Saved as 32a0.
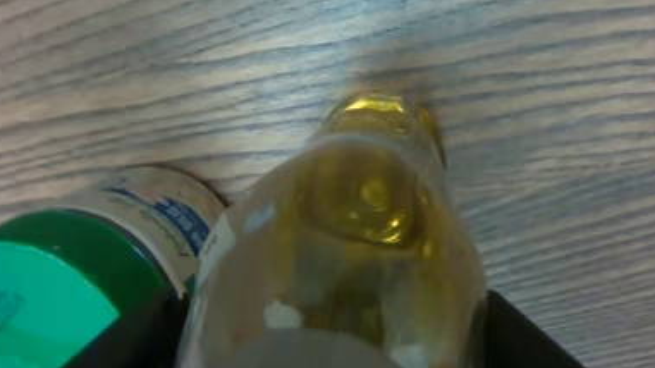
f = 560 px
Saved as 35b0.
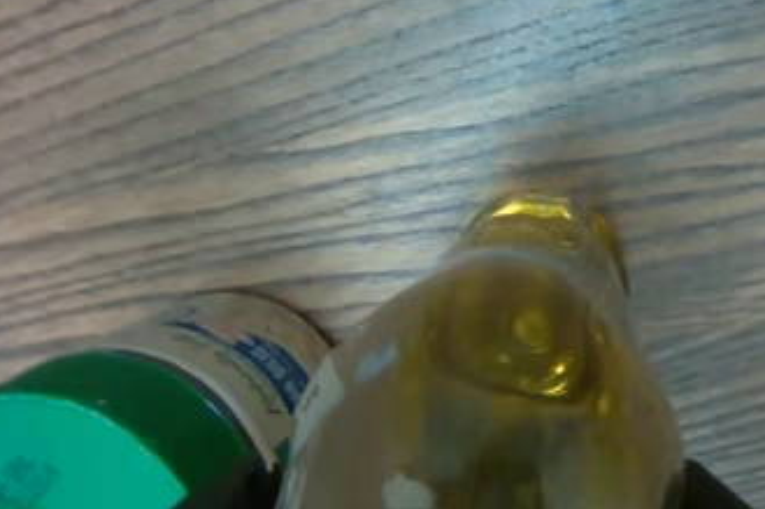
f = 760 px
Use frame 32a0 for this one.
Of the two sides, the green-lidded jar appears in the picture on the left.
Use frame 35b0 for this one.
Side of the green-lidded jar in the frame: left.
